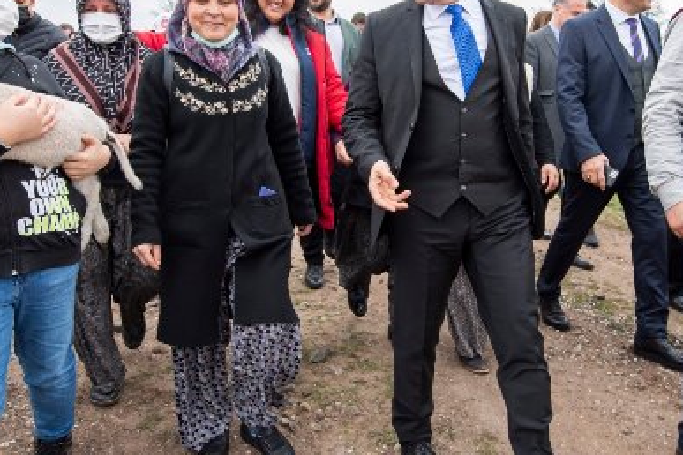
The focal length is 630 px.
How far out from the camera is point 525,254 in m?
2.74

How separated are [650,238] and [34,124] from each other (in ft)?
12.1

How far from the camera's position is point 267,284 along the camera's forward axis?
2.99 meters

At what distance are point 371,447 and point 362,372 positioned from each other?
76 centimetres

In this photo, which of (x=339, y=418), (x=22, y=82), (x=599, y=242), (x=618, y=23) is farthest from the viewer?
(x=599, y=242)

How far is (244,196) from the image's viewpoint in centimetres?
296

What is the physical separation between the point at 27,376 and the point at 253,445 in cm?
114

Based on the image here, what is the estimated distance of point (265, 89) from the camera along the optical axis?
2.96 metres

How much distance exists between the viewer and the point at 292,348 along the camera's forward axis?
10.5 feet

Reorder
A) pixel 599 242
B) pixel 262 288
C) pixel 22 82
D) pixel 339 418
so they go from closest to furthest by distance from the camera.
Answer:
pixel 22 82, pixel 262 288, pixel 339 418, pixel 599 242

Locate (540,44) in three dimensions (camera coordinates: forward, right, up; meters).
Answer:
(6.18, 2.04, 1.87)

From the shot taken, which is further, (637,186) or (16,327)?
(637,186)

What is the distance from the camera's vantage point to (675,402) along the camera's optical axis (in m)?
3.77

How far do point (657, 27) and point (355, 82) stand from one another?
110 inches

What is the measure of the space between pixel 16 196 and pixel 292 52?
2217 millimetres

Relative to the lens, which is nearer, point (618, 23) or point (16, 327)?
point (16, 327)

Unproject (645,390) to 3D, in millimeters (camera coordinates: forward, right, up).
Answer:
(3922, 1893, -1006)

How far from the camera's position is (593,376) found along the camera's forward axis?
4.08m

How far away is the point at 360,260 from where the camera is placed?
3.96 meters

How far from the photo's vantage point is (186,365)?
323 cm

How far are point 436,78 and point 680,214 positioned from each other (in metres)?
1.25

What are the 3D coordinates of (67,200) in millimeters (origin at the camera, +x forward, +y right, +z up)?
(2589, -1065, 118)

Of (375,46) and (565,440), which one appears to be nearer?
(375,46)
